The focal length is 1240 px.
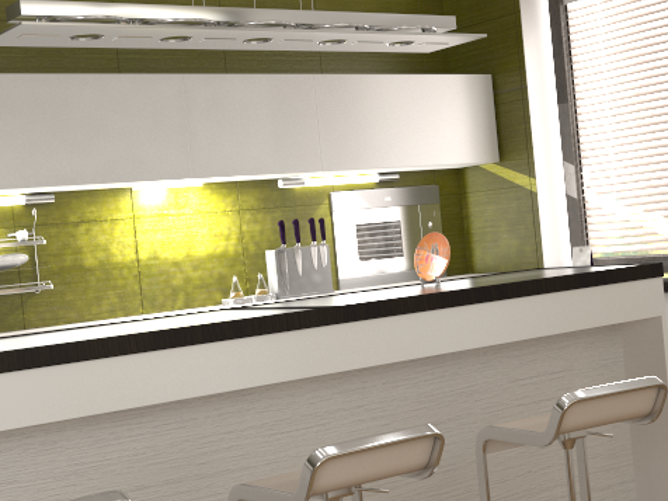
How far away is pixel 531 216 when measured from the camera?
5966 mm

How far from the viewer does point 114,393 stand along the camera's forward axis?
329 centimetres

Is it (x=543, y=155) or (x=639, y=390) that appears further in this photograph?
(x=543, y=155)

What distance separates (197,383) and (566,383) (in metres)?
1.64

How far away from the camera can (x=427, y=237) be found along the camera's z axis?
15.1ft

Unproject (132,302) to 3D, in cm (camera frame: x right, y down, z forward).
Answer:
(-85, 22, 531)

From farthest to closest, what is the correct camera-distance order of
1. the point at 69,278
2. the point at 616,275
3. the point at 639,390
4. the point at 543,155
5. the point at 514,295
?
the point at 543,155
the point at 69,278
the point at 616,275
the point at 514,295
the point at 639,390

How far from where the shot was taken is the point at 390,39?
421 centimetres

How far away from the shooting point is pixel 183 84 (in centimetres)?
512

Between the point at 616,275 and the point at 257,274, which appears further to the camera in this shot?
the point at 257,274

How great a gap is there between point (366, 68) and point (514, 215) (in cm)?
102

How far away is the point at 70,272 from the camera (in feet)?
16.9

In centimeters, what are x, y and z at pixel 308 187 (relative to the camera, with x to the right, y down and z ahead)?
(-12, -30, 585)

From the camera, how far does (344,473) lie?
2970 mm

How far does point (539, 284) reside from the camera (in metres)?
4.17

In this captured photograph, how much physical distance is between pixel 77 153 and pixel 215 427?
5.24 feet

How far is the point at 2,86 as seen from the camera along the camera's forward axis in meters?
4.69

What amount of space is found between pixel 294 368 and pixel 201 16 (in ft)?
3.65

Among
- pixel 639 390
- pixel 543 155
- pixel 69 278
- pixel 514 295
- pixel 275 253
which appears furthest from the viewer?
pixel 543 155

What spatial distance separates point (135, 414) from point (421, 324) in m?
0.93

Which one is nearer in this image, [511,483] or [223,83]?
[511,483]

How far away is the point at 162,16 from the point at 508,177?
2730mm

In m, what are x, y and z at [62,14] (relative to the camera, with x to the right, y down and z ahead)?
(-0.77, -0.67, 3.56)
